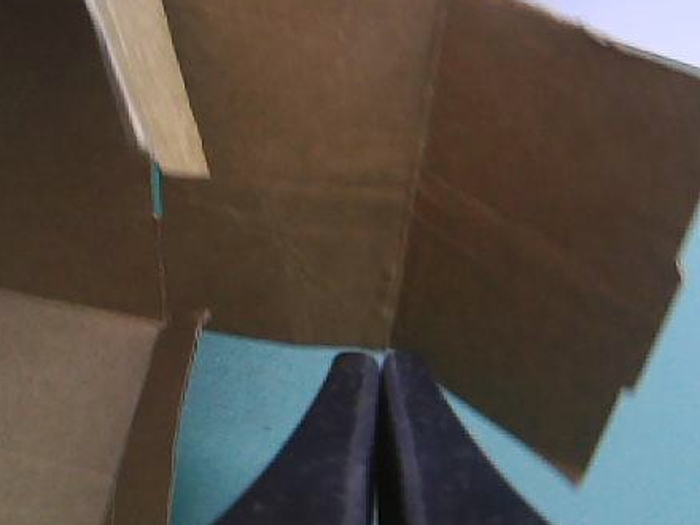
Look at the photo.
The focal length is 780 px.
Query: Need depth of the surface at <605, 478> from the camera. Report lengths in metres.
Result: Around 0.437 metres
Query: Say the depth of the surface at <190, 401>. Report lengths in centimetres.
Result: Around 43.5 centimetres
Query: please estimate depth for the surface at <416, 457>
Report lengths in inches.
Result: Around 3.5 inches
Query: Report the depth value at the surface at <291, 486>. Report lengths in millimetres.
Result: Around 83 millimetres
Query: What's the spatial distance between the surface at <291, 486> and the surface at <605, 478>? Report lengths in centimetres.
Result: Around 39.4 centimetres
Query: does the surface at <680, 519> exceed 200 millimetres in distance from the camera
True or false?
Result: True
